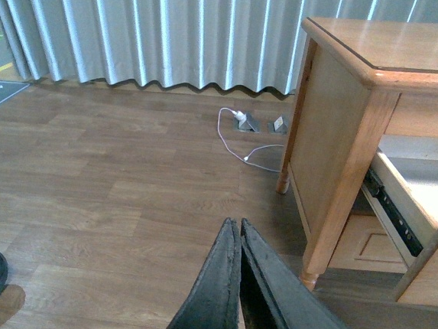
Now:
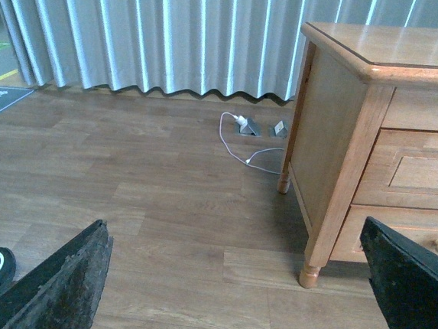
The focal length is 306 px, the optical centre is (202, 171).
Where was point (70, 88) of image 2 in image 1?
[66, 82]
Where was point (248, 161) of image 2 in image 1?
[246, 158]
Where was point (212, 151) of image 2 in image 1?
[210, 148]
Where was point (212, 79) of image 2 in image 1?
[210, 73]
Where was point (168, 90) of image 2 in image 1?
[166, 84]
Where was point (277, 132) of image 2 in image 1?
[277, 128]
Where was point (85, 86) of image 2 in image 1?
[82, 79]
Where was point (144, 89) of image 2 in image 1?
[142, 83]
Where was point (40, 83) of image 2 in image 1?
[36, 77]
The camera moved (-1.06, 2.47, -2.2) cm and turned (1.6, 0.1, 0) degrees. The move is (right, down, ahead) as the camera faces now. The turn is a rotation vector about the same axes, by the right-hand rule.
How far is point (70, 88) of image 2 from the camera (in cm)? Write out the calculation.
Match in image 1: (66, 82)
Lens distortion: small
With the camera's turn undone = (66, 82) rotated by (-1.6, -0.1, 0) degrees = (66, 91)
Shift in x = 66 - 70 = -4 px, too small to triangulate
Depth ~ 184.1 cm
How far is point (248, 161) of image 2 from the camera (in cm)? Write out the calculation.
Match in image 1: (246, 158)
Lens distortion: small
With the camera's turn undone = (246, 158) rotated by (-1.6, -0.1, 0) degrees = (245, 167)
Shift in y = 167 - 161 = 6 px, too small to triangulate
Depth ~ 119.9 cm
